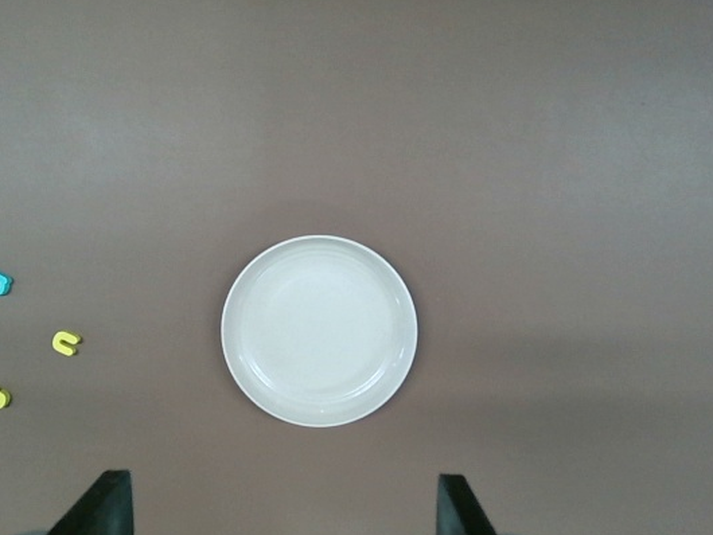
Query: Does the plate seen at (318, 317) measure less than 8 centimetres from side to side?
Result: no
